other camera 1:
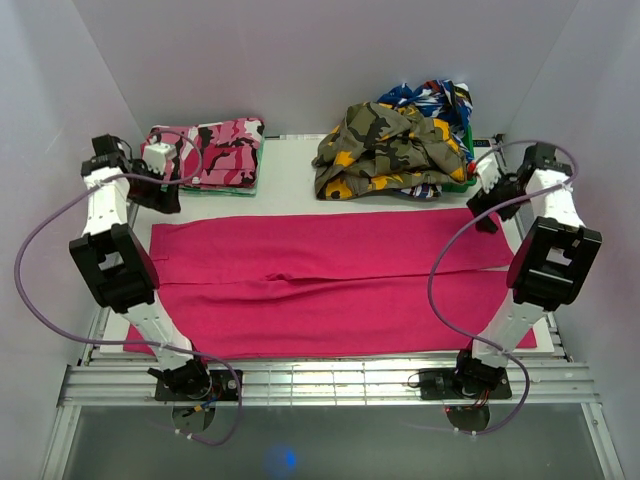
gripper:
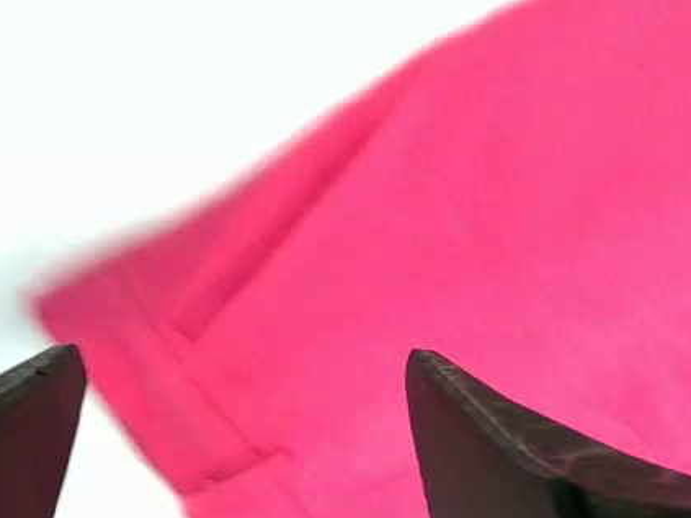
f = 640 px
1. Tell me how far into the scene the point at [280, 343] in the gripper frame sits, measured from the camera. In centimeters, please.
26.5 cm
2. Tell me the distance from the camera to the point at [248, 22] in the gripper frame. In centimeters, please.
24.6 cm
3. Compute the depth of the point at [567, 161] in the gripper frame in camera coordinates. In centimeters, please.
27.6 cm
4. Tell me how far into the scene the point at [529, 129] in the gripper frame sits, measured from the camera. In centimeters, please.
27.1 cm
